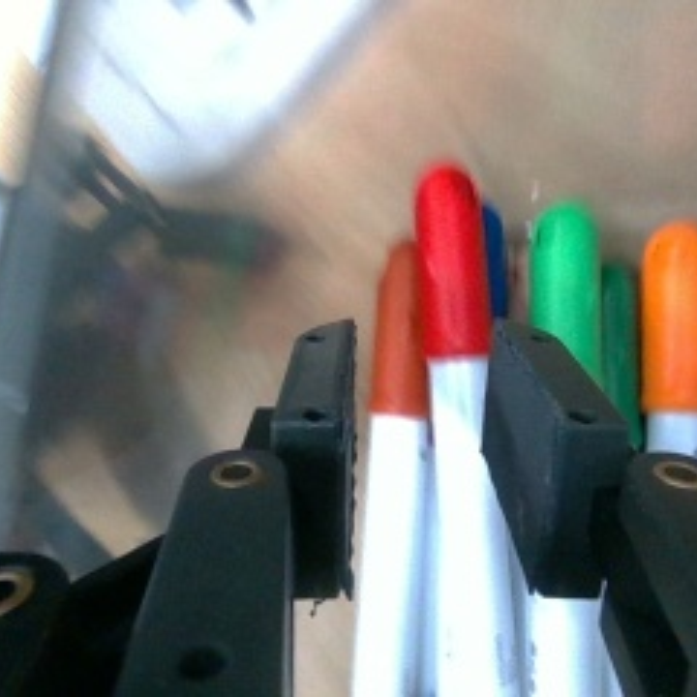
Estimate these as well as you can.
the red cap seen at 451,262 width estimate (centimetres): 1.5
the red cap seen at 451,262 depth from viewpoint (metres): 0.158
